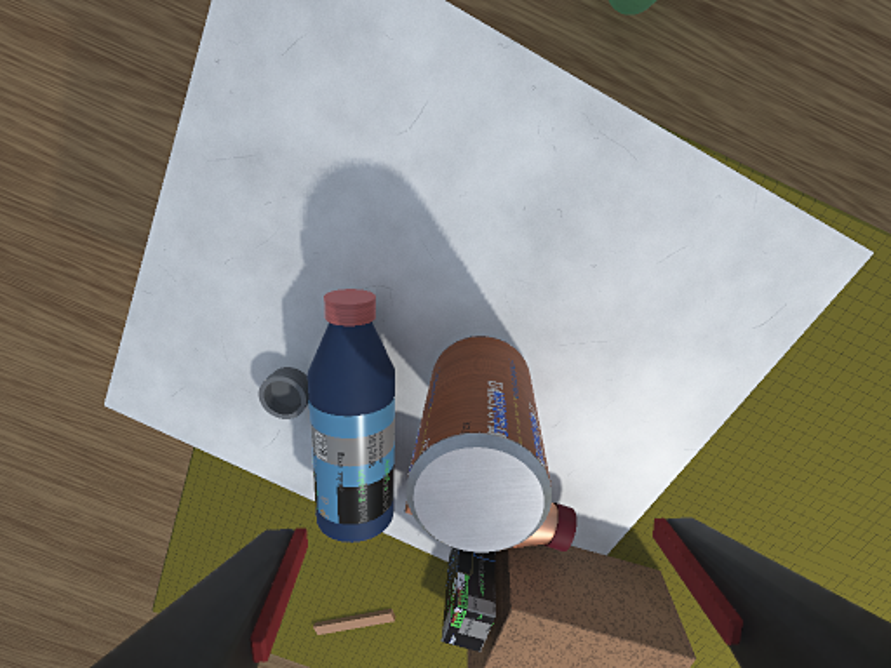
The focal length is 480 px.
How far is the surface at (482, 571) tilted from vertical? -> 0 deg.
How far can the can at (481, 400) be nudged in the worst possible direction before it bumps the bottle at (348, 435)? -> 21mm.
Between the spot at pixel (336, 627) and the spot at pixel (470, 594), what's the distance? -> 176mm.
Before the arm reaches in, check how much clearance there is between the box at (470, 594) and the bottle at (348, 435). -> 54mm.
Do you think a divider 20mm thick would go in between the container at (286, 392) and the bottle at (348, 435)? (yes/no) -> No.
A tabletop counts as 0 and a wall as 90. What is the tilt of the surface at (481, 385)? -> 90 deg.
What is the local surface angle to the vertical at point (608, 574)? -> 0 deg.
